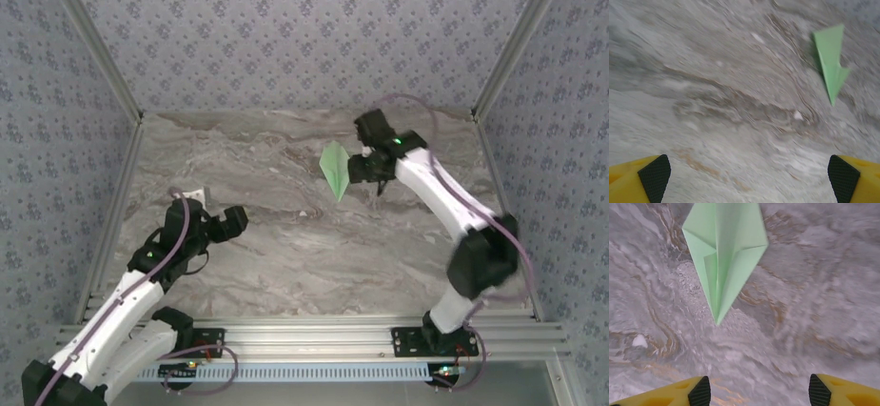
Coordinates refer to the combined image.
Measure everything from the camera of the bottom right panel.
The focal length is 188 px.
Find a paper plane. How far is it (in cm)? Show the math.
Location: (723, 250)
Endpoints: (695, 265), (768, 240)
Size in pixels = √((768 − 695)² + (265 − 240)²) = 77 px
Physical size ≈ 11.0 cm
Distance = focal length × physical size / size in pixels = 188 × 11.0 / 77 = 26.9 cm
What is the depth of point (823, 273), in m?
0.27
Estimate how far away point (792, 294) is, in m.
0.27
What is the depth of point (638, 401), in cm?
6.6
